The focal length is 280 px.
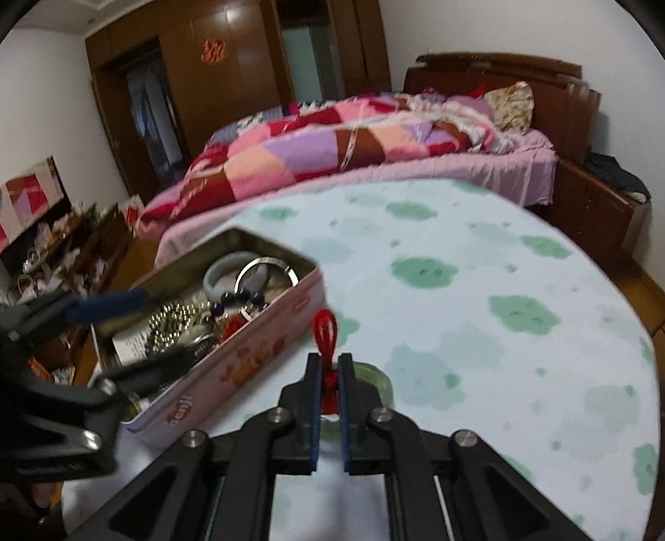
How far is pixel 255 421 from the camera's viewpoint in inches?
2.78

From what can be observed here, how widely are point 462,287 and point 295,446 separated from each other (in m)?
0.22

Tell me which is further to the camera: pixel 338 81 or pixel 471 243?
pixel 338 81

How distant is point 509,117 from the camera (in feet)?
3.71

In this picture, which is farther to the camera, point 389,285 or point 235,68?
point 235,68

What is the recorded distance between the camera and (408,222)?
327 millimetres

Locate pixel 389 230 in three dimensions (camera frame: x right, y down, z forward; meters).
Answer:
(0.068, -0.048, 0.321)

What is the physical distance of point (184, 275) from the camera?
274 mm

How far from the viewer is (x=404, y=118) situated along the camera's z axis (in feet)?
3.63

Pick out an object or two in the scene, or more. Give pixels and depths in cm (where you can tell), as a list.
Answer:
- cord (326, 334)
- silver bangle (262, 273)
- round table (469, 300): 22.2 cm

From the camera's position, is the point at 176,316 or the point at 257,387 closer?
the point at 257,387

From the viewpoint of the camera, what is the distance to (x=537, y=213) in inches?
46.93

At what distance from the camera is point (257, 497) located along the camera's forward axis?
43mm

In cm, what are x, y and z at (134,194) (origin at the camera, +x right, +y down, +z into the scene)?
(-237.1, -98.0, 259.5)

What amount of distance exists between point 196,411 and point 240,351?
57mm

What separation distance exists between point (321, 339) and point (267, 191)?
0.82 metres

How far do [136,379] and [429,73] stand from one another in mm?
2794

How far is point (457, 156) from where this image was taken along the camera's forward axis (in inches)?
38.60
